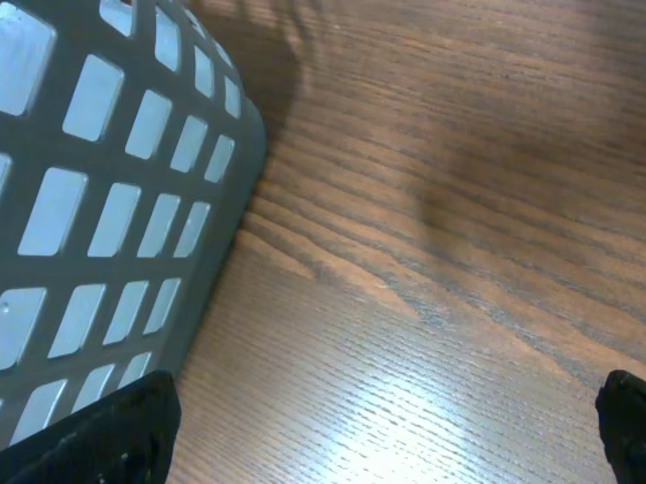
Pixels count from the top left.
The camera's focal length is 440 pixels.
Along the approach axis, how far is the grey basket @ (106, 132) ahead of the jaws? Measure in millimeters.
Estimated 59 millimeters.
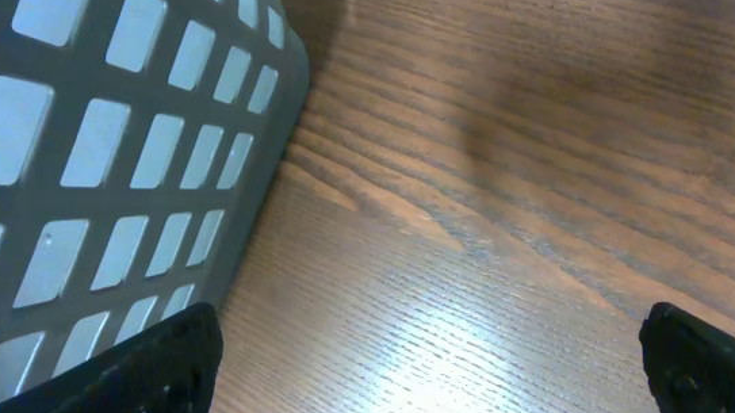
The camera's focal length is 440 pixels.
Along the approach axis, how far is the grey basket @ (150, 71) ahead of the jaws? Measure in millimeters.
Estimated 53 millimeters.
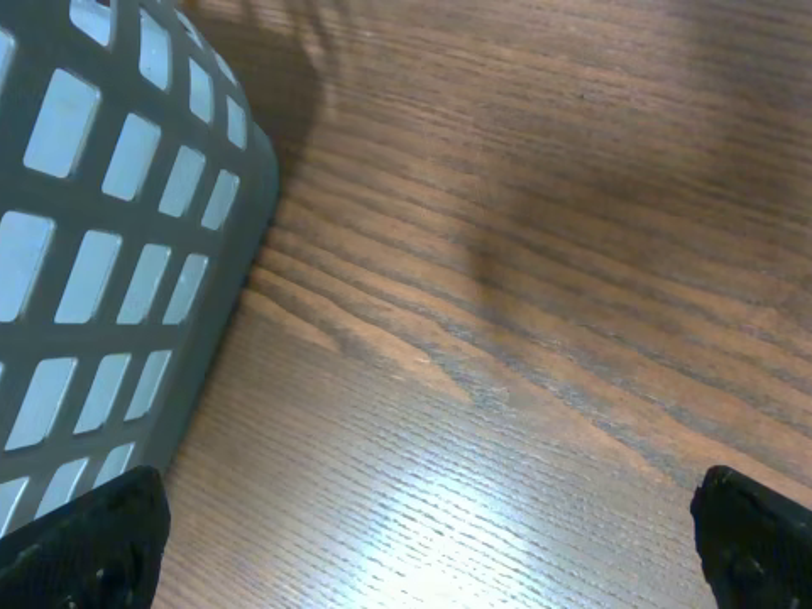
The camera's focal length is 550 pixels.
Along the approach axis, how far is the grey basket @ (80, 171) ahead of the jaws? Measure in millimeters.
Estimated 53 millimeters.
